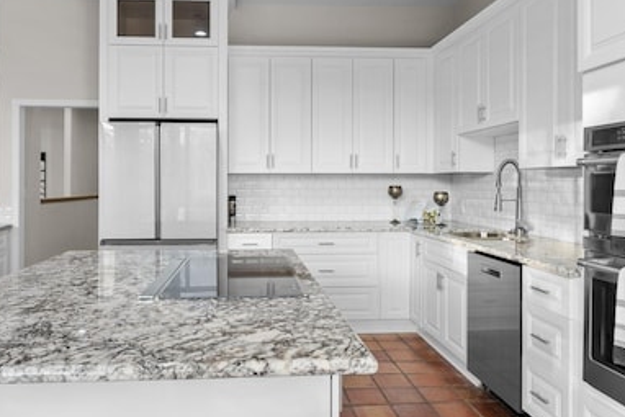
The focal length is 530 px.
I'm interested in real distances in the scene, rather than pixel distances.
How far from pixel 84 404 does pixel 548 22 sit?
2815 millimetres

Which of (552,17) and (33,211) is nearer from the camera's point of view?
(552,17)

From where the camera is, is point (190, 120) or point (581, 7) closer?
point (581, 7)

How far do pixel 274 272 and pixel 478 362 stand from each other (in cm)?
173

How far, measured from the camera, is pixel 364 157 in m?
4.52

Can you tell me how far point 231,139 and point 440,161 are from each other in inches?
68.1

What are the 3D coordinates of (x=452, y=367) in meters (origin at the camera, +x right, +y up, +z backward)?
(0.91, -1.05, -3.63)

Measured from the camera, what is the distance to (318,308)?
141 centimetres

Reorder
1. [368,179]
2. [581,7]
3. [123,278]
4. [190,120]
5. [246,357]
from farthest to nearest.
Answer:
[368,179] > [190,120] > [581,7] > [123,278] > [246,357]

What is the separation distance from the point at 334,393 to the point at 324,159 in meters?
3.34

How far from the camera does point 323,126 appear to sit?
14.6 ft

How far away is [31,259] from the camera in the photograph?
5060 mm

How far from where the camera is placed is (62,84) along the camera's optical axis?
4.37 meters

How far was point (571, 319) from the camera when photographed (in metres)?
2.30

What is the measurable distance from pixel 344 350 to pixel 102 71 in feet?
11.4

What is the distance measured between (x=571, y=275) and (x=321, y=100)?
2.63 meters

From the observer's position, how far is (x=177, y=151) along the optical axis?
151 inches

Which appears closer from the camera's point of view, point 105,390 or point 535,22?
point 105,390

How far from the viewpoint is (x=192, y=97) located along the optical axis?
395 cm

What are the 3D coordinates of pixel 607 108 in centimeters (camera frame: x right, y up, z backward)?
(111, 38, -210)

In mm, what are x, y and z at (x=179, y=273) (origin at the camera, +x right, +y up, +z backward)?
(-487, -237, -1900)

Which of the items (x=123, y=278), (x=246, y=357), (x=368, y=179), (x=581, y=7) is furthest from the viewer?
(x=368, y=179)

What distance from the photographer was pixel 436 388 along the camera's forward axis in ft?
10.6
